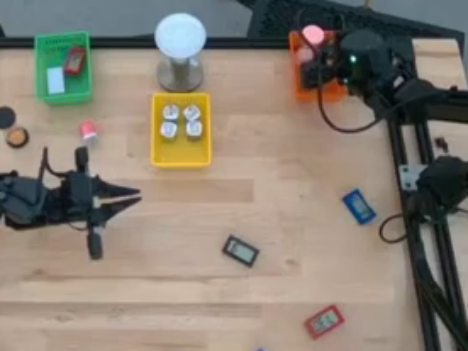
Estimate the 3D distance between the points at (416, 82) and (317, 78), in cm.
18.3
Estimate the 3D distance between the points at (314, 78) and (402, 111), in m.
0.189
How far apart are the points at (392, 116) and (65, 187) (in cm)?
53.5
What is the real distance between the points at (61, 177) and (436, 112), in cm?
57.6
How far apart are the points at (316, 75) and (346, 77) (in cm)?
5.6
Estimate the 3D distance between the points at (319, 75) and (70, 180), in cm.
49.7
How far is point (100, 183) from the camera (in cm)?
87.7
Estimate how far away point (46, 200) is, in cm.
85.4
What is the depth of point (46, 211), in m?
0.849
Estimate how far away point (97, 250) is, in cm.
83.4
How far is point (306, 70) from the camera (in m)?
0.989
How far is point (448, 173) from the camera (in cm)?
88.3
